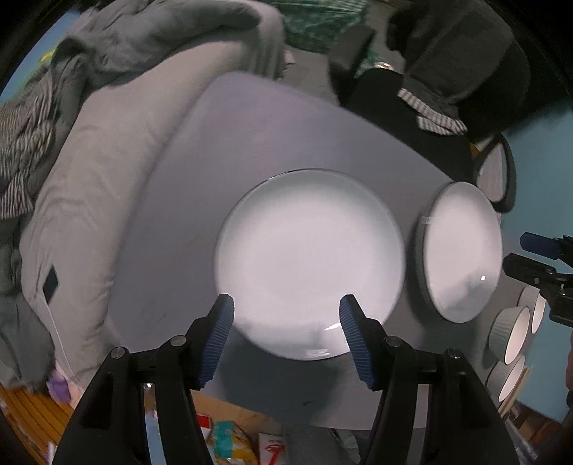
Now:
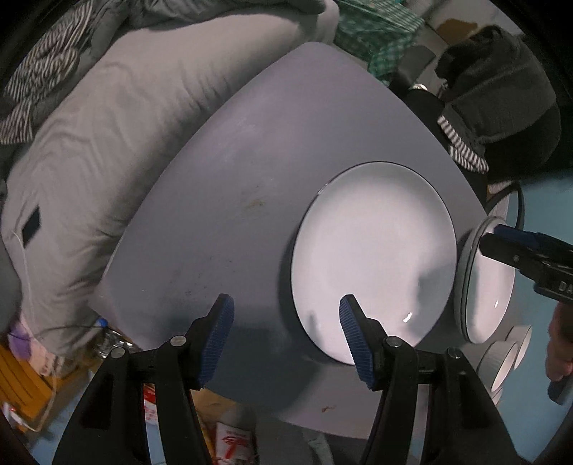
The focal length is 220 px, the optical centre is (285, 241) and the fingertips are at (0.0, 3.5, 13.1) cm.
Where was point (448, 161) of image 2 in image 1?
[392, 143]
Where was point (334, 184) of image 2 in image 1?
[246, 203]
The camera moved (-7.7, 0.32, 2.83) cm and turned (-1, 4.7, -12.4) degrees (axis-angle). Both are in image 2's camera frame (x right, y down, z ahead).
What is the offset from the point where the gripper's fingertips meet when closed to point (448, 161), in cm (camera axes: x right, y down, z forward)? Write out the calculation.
Match in image 1: (392, 143)
Lens distortion: too large to triangulate
Estimated depth: about 19.0 cm
Right of the camera: about 18.7 cm
Down from the camera: about -9.1 cm
Offset = (right, down, depth) - fingertips = (18.7, -9.1, 19.0) - (0.0, 3.5, 13.1) = (18.7, -12.6, 5.9) cm
Would closing now pinch that exact spot? no
